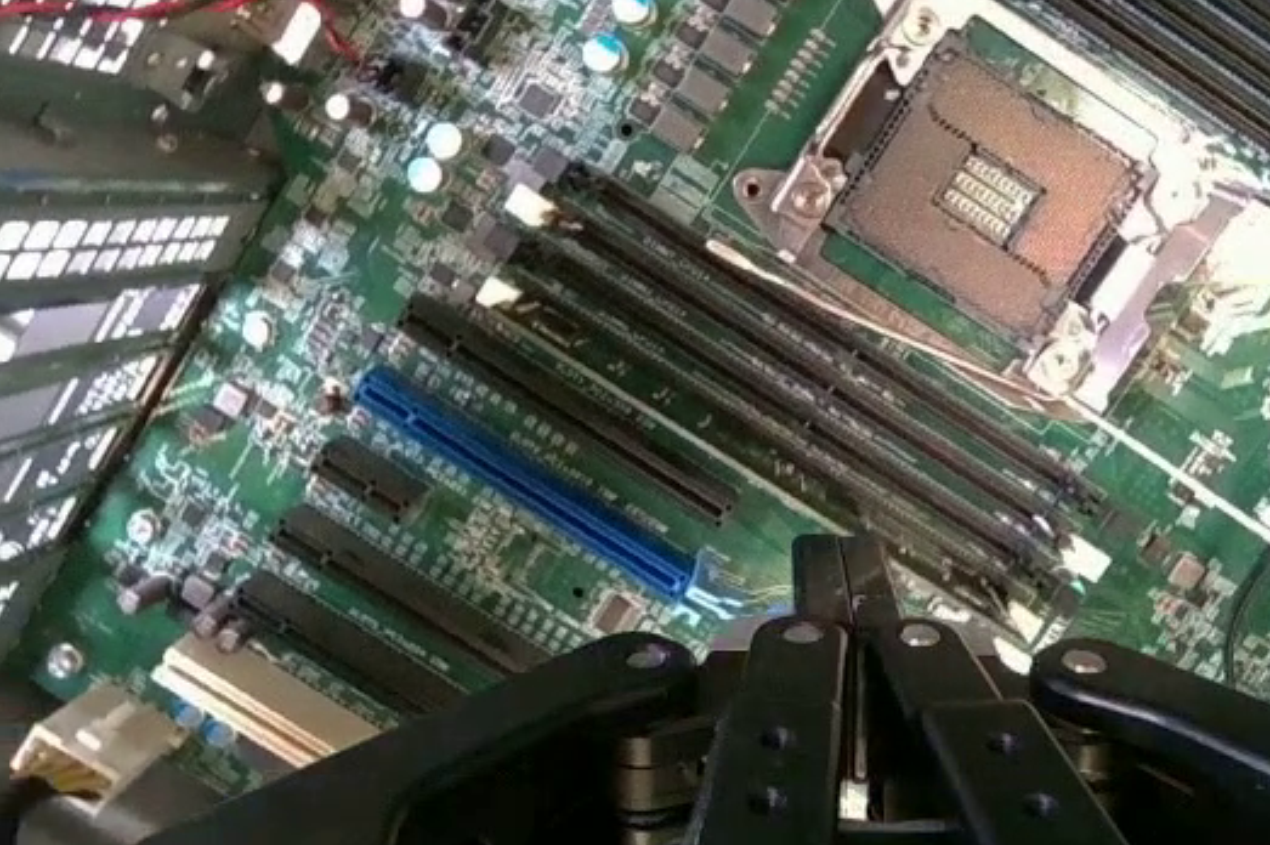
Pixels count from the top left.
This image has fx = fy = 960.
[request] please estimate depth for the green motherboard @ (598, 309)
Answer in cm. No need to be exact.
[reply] 23 cm
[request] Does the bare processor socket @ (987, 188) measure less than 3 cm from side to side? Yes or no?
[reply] no
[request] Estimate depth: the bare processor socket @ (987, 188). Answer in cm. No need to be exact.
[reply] 22 cm
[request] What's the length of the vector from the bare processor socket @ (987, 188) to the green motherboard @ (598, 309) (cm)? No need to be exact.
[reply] 10 cm
